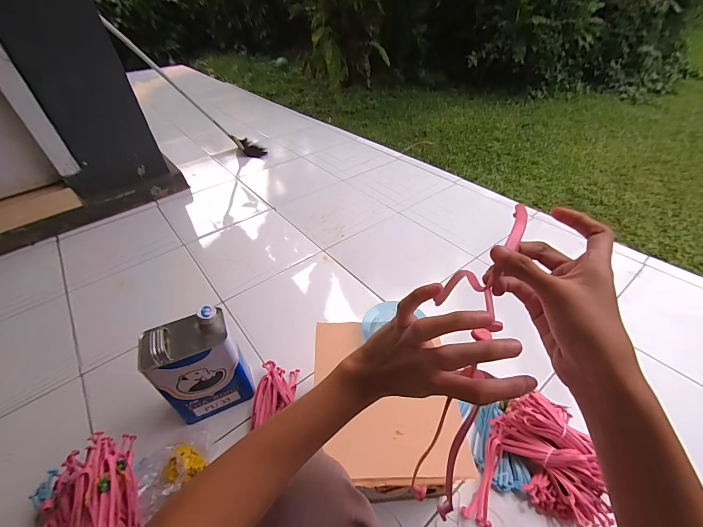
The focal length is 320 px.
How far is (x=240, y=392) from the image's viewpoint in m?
0.759

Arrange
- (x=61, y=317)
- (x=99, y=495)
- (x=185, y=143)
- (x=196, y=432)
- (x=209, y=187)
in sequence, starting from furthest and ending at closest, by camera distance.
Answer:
(x=185, y=143) > (x=209, y=187) > (x=61, y=317) > (x=196, y=432) > (x=99, y=495)

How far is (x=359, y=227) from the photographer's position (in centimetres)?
127.9

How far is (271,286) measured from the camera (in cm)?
109.4

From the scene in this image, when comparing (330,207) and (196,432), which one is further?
(330,207)

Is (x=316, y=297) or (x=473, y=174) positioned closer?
(x=316, y=297)

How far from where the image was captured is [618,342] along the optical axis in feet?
0.665

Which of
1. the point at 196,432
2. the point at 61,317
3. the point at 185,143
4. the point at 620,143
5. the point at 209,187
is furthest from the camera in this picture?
the point at 620,143

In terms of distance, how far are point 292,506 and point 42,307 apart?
127.5cm

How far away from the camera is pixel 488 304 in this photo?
0.241m

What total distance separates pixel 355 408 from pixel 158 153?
1.559 meters

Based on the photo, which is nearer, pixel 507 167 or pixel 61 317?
pixel 61 317

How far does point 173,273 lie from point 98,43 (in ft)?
2.801

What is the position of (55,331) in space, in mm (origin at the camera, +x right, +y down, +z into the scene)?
(-1038, 237, 1129)

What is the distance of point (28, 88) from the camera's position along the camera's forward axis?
108.1 cm

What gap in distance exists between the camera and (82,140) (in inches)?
48.87

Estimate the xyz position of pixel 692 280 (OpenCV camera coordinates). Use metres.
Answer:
(1.061, 0.054, 0.999)

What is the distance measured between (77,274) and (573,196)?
2.337m

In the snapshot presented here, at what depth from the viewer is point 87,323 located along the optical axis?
984mm

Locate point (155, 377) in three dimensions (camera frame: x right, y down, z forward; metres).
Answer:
(-0.374, 0.218, 0.612)

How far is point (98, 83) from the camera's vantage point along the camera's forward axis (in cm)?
120.2

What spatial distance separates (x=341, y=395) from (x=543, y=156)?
2395mm

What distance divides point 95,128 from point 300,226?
2.898 feet
